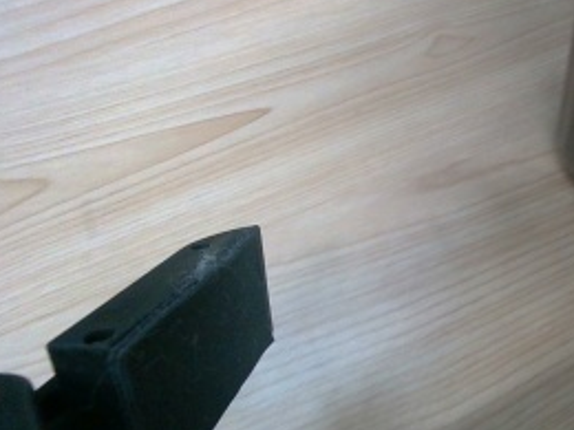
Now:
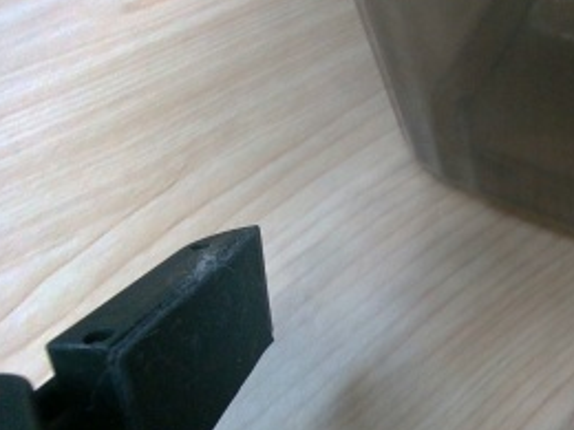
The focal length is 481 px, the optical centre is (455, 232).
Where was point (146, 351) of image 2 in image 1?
on the gripper
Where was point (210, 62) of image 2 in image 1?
[540, 291]
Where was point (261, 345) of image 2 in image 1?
on the gripper
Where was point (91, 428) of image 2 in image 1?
on the gripper
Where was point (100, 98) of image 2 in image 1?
[411, 323]
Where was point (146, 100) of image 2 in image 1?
[470, 338]
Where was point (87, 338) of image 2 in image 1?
on the gripper
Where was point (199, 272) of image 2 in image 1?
on the gripper
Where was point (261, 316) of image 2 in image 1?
on the gripper
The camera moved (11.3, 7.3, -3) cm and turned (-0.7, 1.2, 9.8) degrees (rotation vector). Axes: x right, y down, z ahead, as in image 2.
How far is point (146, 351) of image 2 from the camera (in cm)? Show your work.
Same point in image 1: it moves with the camera, so can't triangulate
Estimated depth ≈ 5.8 cm
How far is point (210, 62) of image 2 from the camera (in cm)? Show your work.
Same point in image 1: (540, 291)
Lens distortion: small
Corrected for the turn = (540, 291) rotated by (0.7, -1.2, -9.8) degrees = (538, 270)
Disparity in x = 538 - 210 = 328 px
Pixels from centre = 538 - 455 = 83 px
Depth = (focal length * move right - pixels from centre * move ahead) / disparity = (481 * 11.3 - 83 * (-3)) / 328 = (5435.3 - (-249)) / 328 = 5684.3 / 328 = 17.3 cm
